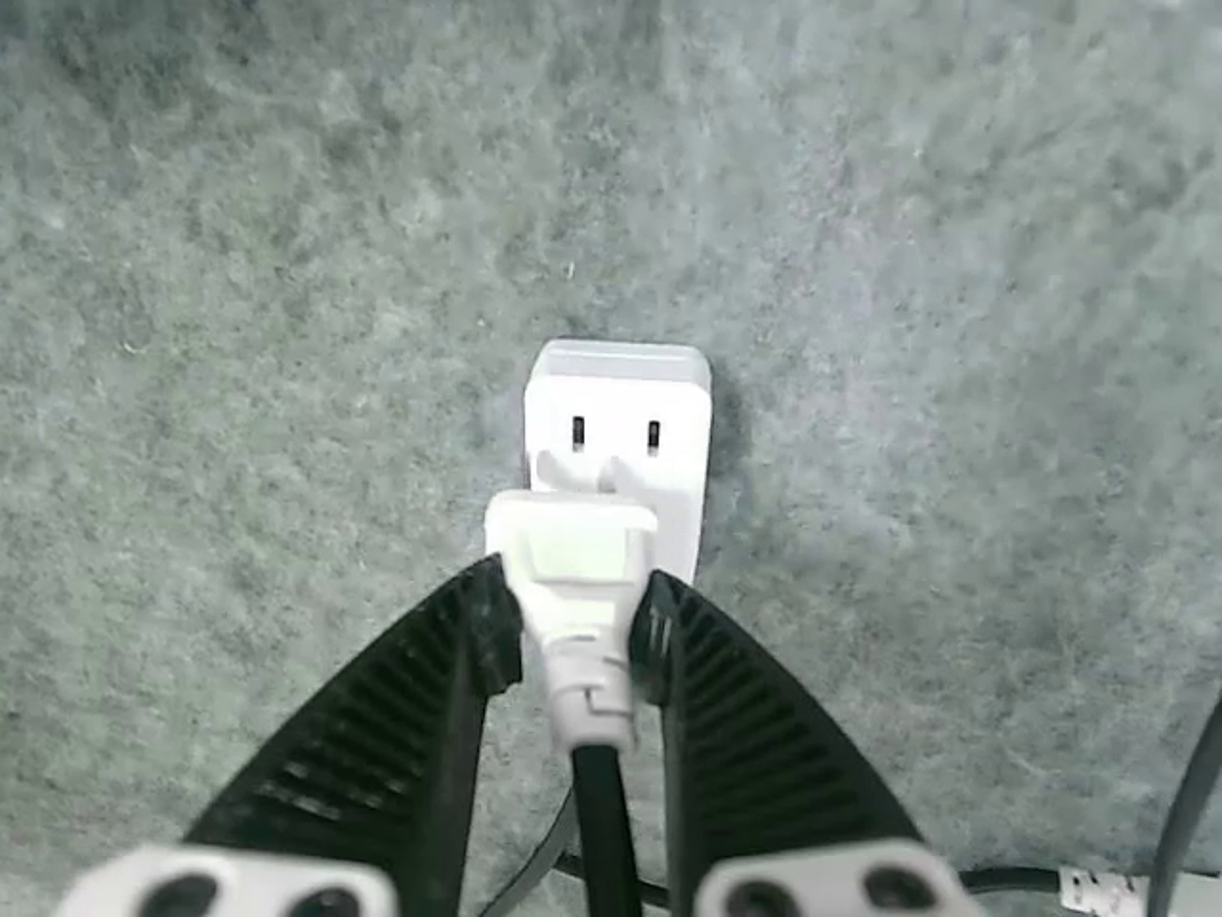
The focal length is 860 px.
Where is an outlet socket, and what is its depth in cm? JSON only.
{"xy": [615, 392], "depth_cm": 13.7}
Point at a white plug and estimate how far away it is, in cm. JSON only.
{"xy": [569, 545], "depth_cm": 12.6}
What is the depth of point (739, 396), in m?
0.16
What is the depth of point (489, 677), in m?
0.11
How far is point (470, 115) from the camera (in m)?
0.14
